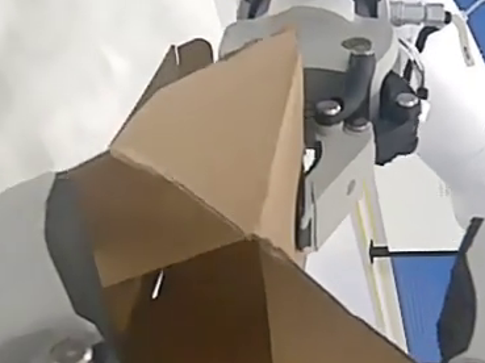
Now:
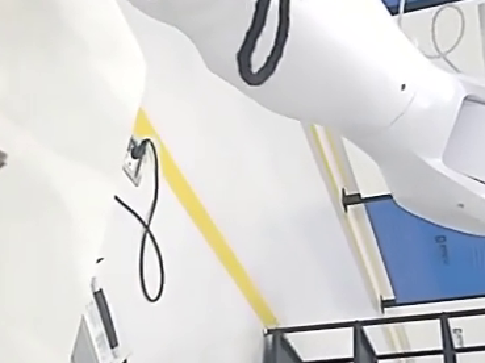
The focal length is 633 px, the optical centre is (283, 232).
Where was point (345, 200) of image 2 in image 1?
[372, 252]
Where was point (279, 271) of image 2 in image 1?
hidden
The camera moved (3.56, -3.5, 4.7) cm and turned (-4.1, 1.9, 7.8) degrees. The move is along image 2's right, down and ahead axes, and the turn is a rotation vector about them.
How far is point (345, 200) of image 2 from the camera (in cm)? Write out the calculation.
Match in image 1: (372, 252)
Lens distortion: small
Without the rotation = (372, 252) rotated by (4.1, -1.9, -7.8) degrees = (350, 196)
Shift in x = 350 − 345 = 5 px, too small to triangulate
Depth by eye ≈ 436.6 cm
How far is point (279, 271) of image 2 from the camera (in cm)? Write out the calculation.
Match in image 1: hidden, so can't triangulate
Depth by eye ≈ 291.2 cm
